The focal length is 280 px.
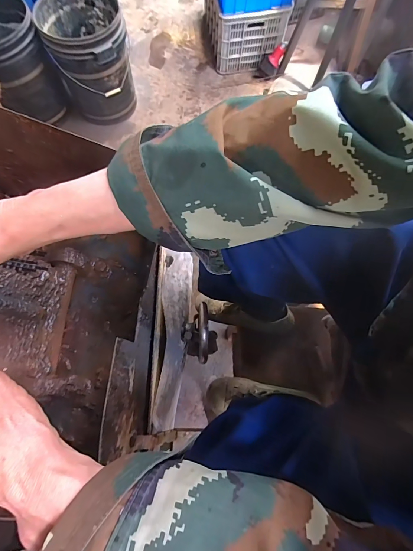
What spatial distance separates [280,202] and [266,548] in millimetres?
216

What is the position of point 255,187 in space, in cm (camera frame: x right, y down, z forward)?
(3.3, -6.0, 19.4)

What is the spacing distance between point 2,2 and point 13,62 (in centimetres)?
28.8

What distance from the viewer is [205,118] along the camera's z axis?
197mm

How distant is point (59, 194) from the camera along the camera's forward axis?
0.214m

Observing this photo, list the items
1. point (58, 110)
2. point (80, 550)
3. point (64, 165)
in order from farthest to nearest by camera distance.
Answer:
point (58, 110) > point (64, 165) > point (80, 550)

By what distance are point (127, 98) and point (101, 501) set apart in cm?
176.9

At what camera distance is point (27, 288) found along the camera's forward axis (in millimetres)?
392

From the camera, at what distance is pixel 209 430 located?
1.005 feet

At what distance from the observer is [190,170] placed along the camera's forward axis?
0.646 feet

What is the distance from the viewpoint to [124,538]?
154mm

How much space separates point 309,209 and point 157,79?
6.265 ft

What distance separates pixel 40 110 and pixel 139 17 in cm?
103.2

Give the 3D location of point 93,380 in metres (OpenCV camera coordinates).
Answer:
(-0.179, 0.167, 0.437)

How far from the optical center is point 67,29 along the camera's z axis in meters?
1.373

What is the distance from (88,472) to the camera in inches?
7.02

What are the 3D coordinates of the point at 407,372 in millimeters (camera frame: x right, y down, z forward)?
(205, 99, 292)

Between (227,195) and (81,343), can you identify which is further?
(81,343)

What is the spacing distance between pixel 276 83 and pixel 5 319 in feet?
6.056

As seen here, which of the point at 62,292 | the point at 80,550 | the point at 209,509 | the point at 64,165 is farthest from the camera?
the point at 62,292

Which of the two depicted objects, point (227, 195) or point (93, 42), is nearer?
point (227, 195)

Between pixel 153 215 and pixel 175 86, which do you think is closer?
pixel 153 215

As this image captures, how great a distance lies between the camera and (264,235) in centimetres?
24.2
